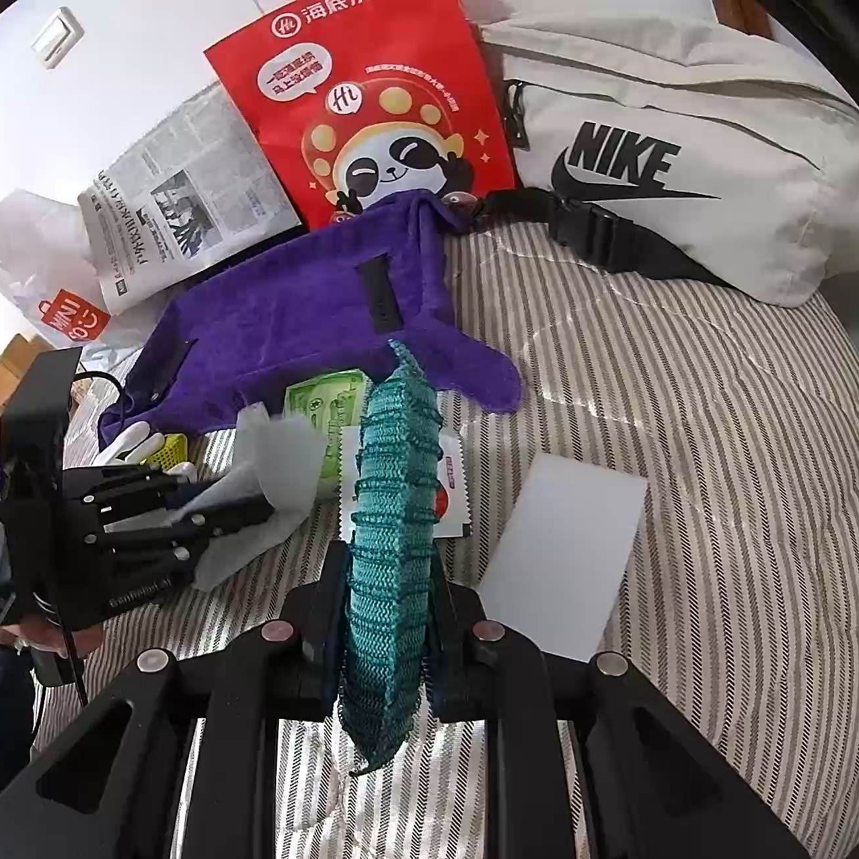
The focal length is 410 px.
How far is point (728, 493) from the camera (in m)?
0.14
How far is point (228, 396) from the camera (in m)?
0.27
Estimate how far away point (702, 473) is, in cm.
15.1
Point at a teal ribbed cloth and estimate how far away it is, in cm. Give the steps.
Position in the image: (398, 454)
Opposite edges: (352, 554), (430, 560)
Size in pixels = sqrt((430 - 352)^2 + (560 - 554)^2) = 78 px
Actual size: about 1.5 cm
Distance from the camera = focal length * actual size / size in pixels = 410 * 1.5 / 78 = 7.9 cm
